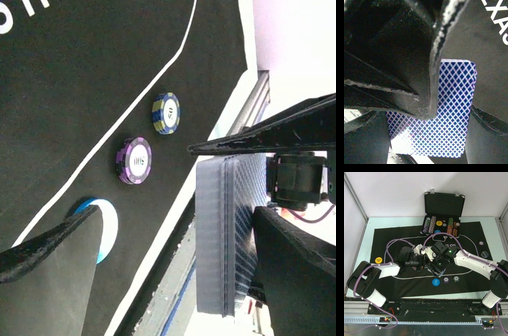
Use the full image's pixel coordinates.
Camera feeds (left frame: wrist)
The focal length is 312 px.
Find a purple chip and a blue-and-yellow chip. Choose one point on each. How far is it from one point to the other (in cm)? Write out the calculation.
Purple chip: pixel (134, 161), depth: about 26.0 cm
Blue-and-yellow chip: pixel (166, 114), depth: about 30.3 cm
Gap across the image: about 5.4 cm
Depth gap = 30.3 - 26.0 = 4.3 cm
Distance = sqrt(gap across the image^2 + depth gap^2) = sqrt(5.4^2 + 4.3^2) = 6.9 cm
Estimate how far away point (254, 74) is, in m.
0.611
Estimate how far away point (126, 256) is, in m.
0.282
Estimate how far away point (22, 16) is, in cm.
16.8
